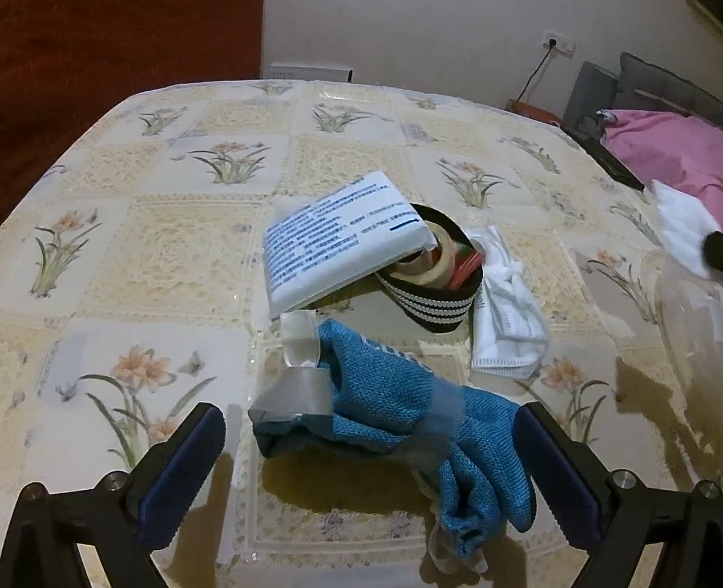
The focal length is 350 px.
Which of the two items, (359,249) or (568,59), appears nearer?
(359,249)

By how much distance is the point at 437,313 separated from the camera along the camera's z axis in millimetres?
166

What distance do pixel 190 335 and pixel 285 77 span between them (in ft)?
5.79

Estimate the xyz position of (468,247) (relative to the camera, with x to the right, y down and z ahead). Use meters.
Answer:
(0.057, -0.025, 0.183)

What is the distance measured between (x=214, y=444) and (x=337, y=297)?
0.10 metres

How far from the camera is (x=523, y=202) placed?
27.1cm

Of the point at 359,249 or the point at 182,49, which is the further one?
the point at 182,49

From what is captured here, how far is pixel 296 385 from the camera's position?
102 millimetres

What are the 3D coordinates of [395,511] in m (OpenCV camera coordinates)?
(0.012, 0.083, 0.115)

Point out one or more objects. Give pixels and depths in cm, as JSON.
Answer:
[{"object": "white packet", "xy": [335, 239], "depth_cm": 15.5}, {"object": "flowered tablecloth", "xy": [170, 245], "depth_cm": 18.7}, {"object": "blue cloth", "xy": [398, 416], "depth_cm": 10.3}, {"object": "small striped basket", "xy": [435, 302], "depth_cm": 16.3}]

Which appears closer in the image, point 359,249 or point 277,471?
point 277,471

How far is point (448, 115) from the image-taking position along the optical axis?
382mm

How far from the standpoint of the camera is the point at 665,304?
0.733 ft

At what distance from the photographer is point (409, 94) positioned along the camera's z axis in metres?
0.41

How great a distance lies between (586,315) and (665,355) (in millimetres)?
83

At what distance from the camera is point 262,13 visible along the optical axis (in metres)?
1.21

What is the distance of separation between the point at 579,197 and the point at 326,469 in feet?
1.14

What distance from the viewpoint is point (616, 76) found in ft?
3.78
